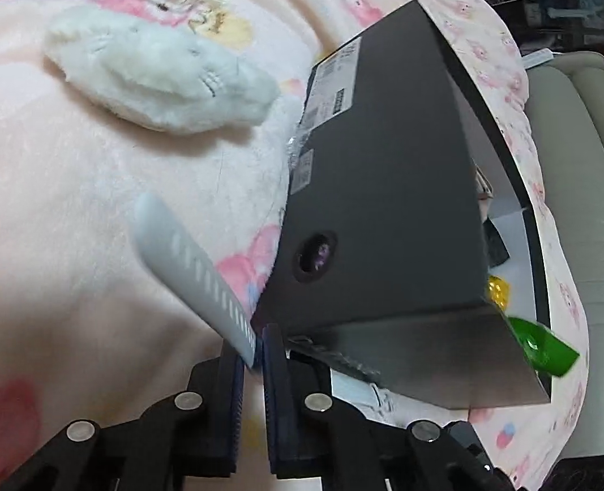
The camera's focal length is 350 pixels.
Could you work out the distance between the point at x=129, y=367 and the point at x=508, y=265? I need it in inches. 16.0 in.
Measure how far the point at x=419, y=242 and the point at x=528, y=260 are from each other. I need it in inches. 12.4 in.
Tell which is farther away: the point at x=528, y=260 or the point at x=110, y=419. The point at x=528, y=260.
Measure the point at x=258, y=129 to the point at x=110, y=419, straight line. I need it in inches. 6.2 in.
